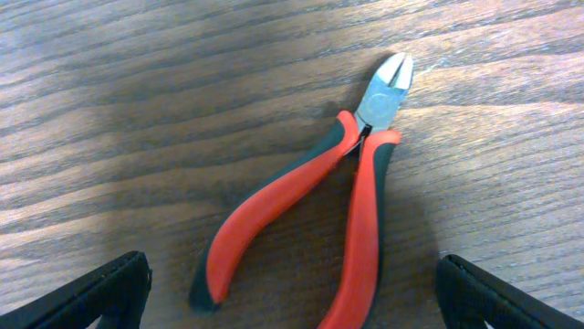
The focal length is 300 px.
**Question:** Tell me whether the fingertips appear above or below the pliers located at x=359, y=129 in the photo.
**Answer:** below

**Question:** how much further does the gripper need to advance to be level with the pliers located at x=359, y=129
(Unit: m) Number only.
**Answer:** 0.026

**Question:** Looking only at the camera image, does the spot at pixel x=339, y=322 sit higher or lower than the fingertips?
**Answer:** lower

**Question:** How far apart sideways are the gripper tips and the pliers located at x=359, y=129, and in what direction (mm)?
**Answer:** right 23

